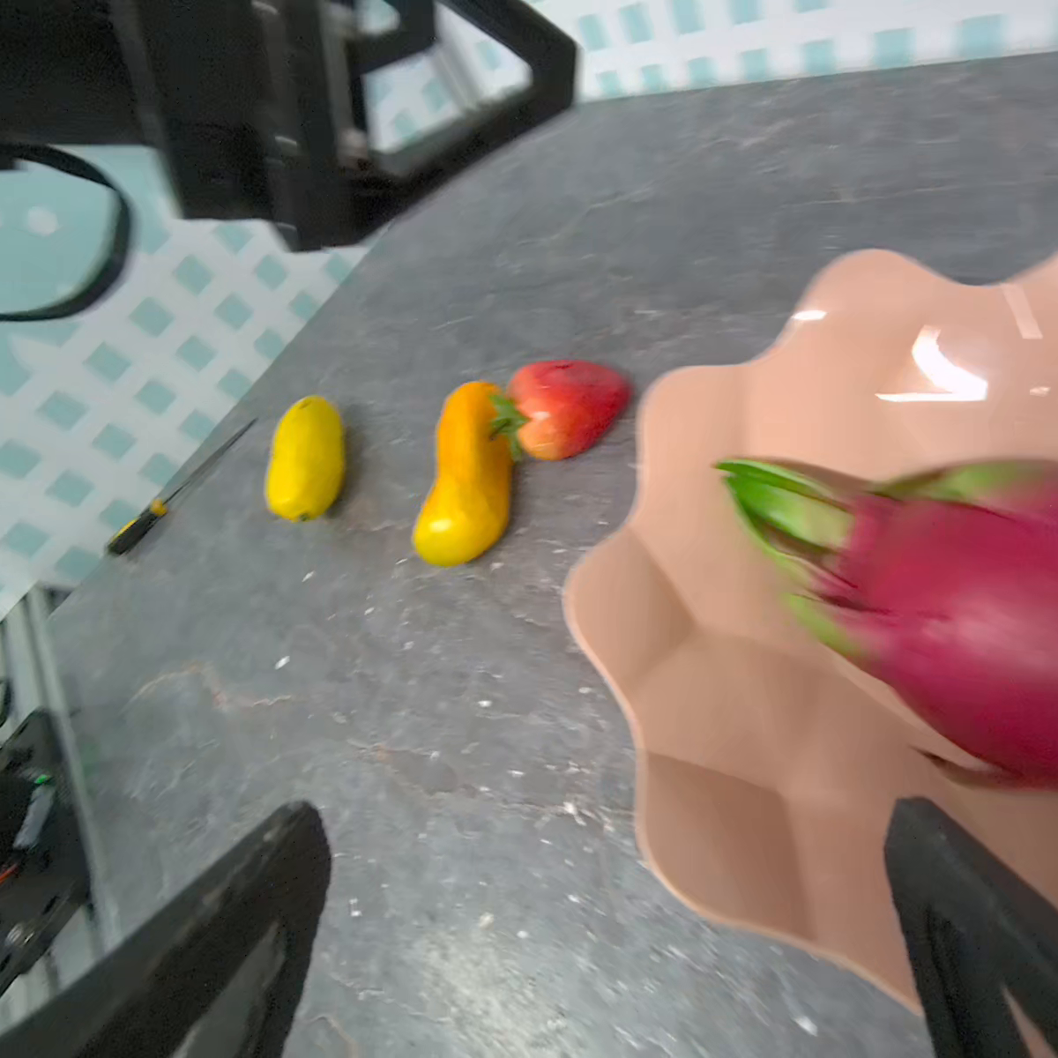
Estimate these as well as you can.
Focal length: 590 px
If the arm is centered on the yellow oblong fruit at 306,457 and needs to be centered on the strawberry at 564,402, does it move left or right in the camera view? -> right
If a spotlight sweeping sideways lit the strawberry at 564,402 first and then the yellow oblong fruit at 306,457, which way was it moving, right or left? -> left
